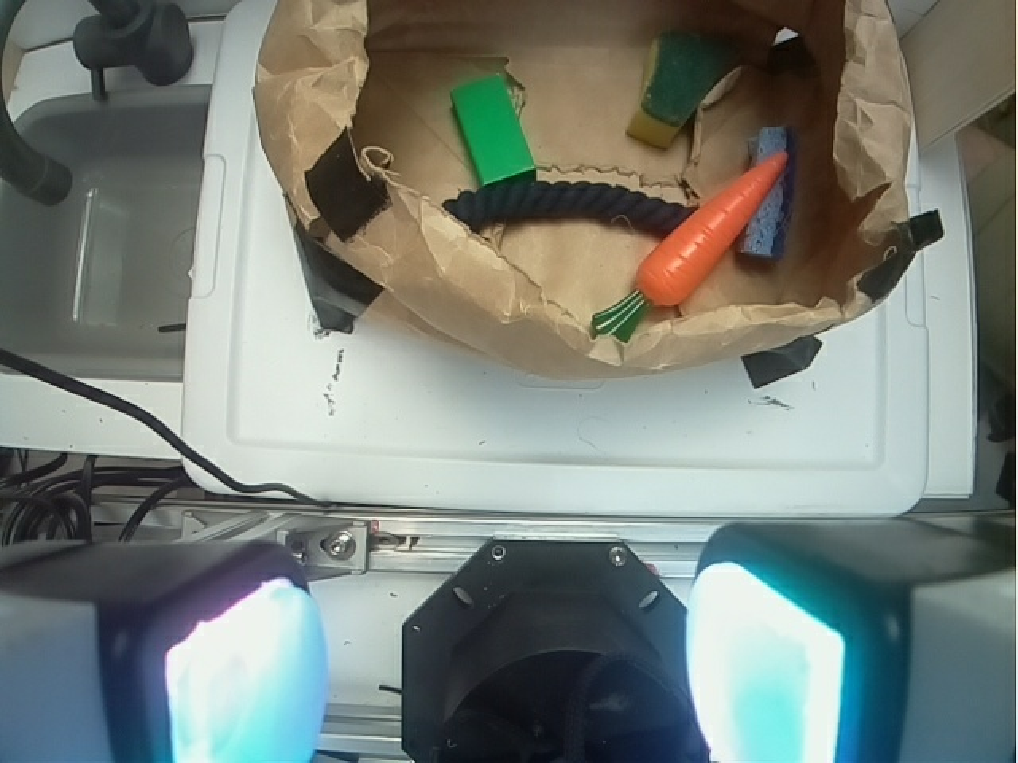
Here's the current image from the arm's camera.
Which of the white plastic lid and the grey tub is at the greater distance from the camera? Reply in plain English.
Between the white plastic lid and the grey tub, the greater distance from the camera belongs to the grey tub.

Looking at the green block, how wide is it? Roughly is fine. Reply in plain English.
To fit around the green block, the fingers should spread 31 mm.

Depth reading at the green block? Roughly is fine. Reply in plain English.
The green block sits 272 mm from the camera.

